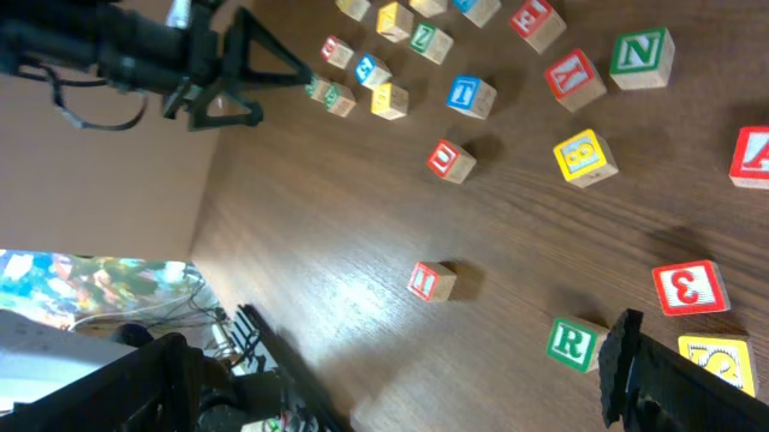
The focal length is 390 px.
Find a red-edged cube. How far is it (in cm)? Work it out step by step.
Location: (687, 282)
Endpoints: (687, 262), (695, 313)
Apparent size = √((695 − 687)² + (313 − 262)²) = 52 px
True size ≈ 3.1 cm
Distance from the camera = focal length × true size ÷ apparent size = 390 × 3.1 ÷ 52 = 23.2 cm
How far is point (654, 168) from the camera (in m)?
0.28
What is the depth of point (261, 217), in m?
0.71
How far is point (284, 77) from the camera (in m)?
0.34
